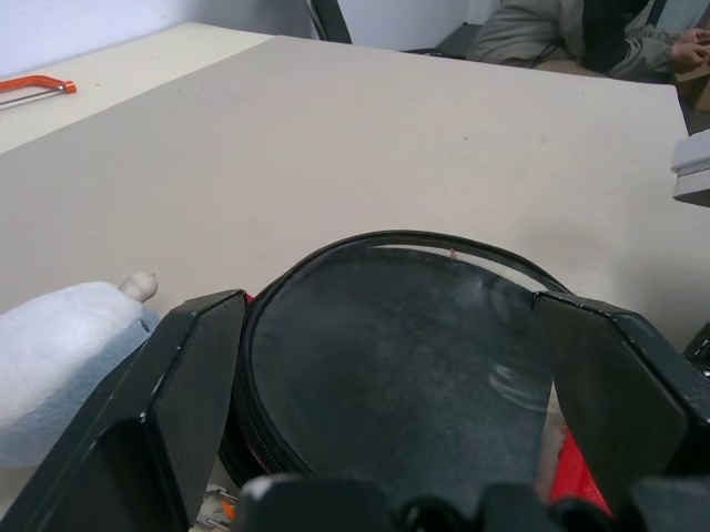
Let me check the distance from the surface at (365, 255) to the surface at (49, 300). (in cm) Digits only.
13.7
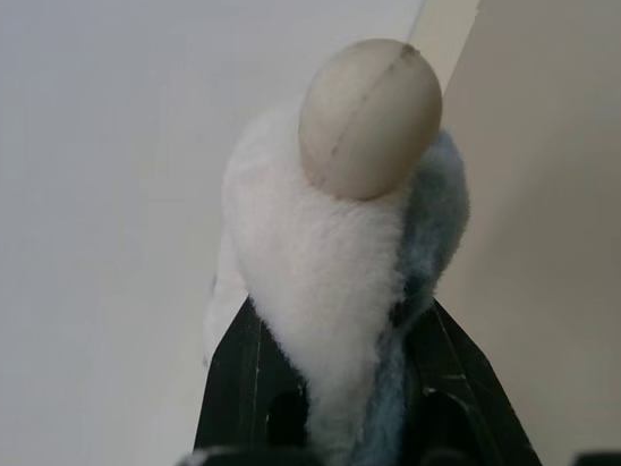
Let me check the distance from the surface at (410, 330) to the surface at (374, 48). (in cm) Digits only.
4.1
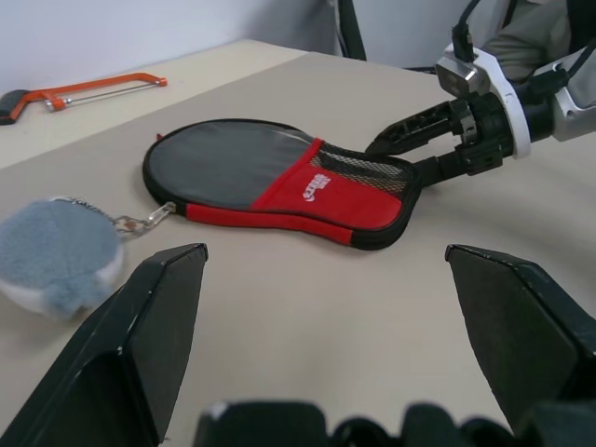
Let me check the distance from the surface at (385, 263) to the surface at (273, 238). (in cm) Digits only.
9.3
